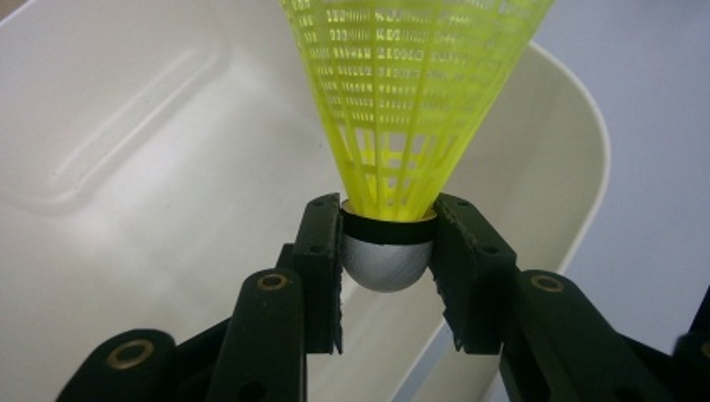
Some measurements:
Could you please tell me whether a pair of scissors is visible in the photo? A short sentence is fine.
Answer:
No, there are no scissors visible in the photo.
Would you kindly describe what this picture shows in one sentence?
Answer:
A black gripper holds a yellow shuttlecock with a whitish rounded base above a white bin.
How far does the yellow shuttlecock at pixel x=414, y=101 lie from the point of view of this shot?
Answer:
0.067 m
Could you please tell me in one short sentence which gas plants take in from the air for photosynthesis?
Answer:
Plants take in carbon dioxide for photosynthesis.
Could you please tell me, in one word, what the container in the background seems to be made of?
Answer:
Plastic
